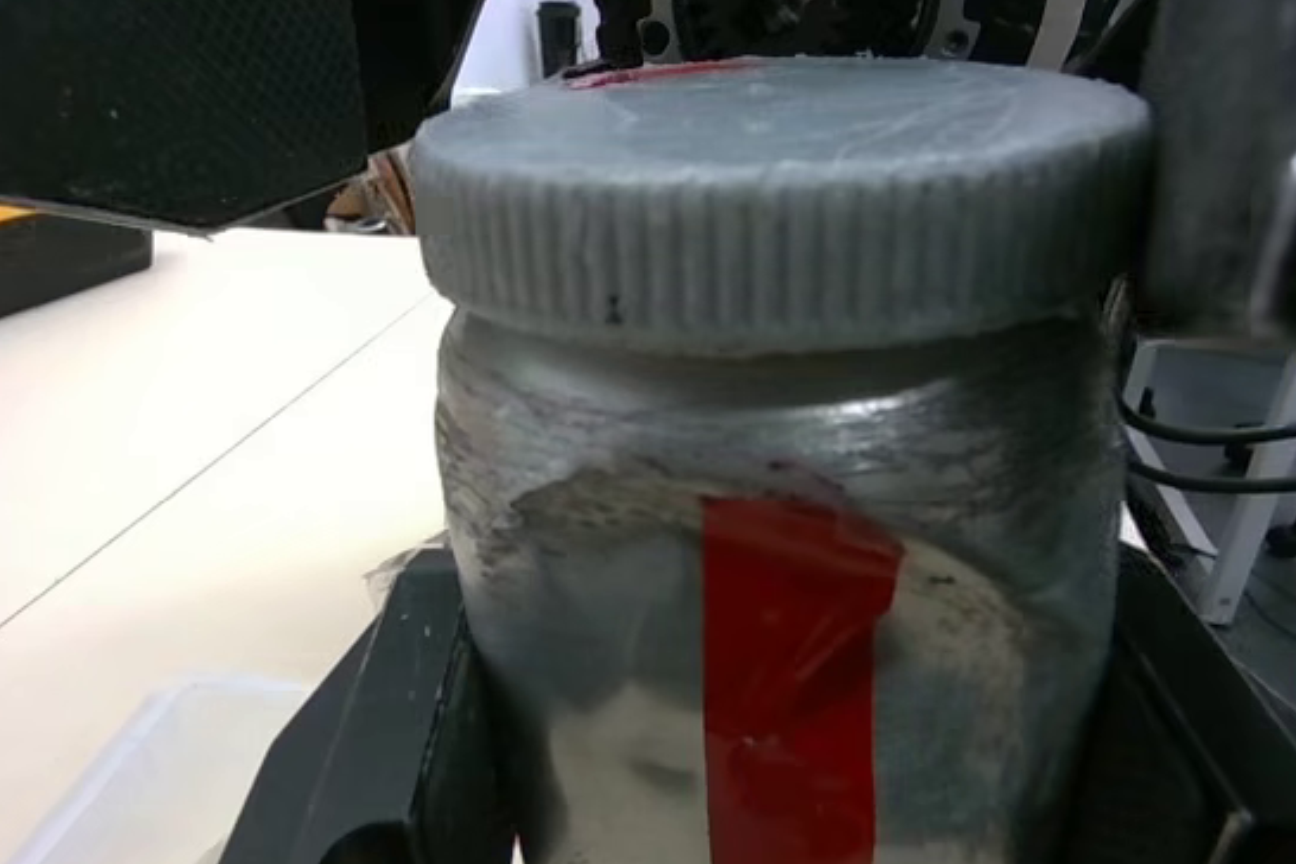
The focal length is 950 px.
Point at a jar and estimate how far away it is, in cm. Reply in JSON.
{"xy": [774, 699], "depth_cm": 6.0}
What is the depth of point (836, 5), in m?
0.12
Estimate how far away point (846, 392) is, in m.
0.05
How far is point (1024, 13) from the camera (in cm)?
11.6
